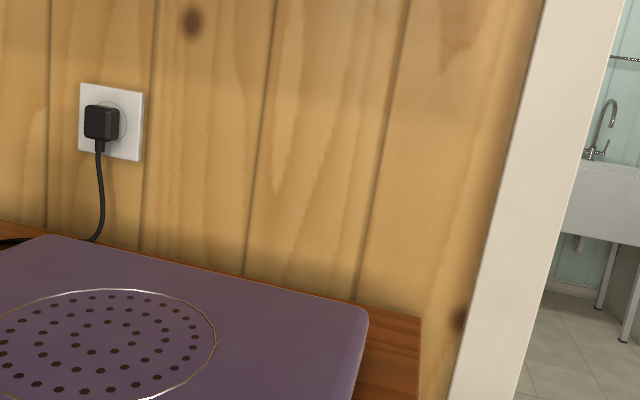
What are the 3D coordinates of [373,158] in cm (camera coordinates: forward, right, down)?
(55.6, 5.9, -4.6)

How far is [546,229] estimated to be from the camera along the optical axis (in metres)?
0.52

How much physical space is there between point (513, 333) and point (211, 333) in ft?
1.14

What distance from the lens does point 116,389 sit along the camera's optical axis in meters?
0.29

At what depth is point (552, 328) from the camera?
8.696 ft

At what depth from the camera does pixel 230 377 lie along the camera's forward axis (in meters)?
0.32

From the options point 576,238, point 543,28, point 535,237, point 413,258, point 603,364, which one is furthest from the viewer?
point 576,238

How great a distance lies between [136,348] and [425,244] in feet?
1.10

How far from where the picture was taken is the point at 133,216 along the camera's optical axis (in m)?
0.64

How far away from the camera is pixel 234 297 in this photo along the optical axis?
431 millimetres

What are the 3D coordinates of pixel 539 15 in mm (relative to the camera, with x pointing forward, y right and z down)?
(490, 214, -180)

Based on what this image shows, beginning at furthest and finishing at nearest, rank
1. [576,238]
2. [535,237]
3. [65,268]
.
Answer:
[576,238], [535,237], [65,268]

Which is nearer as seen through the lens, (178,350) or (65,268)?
(178,350)

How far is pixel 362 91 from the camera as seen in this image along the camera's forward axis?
1.783 ft

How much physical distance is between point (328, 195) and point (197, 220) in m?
0.17

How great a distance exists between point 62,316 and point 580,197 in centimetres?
258.7

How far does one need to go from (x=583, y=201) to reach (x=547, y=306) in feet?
2.51

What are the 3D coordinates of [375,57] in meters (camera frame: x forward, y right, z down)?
(0.533, 0.059, -0.152)

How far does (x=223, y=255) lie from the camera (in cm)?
62.0

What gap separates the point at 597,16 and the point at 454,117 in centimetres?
15.7

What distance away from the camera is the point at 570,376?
7.204 ft

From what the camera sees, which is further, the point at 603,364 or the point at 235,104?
the point at 603,364
